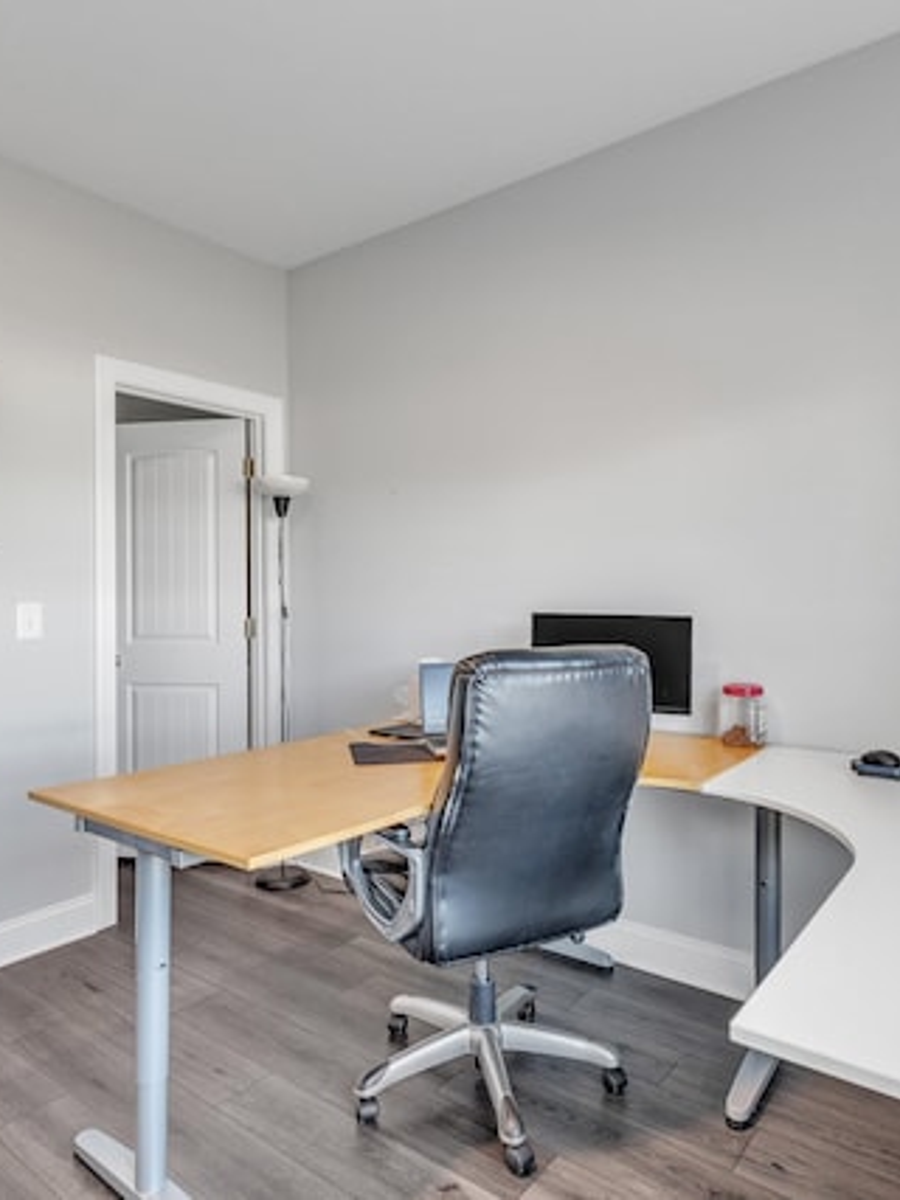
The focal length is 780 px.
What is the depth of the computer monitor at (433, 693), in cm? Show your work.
Opposite edges: (435, 659), (435, 736)
Actual span ≈ 23.3 cm
Apparent span = 736 - 659 = 77 px
Depth = focal length * actual span / apparent span = 780 * 23.3 / 77 = 236.0 cm
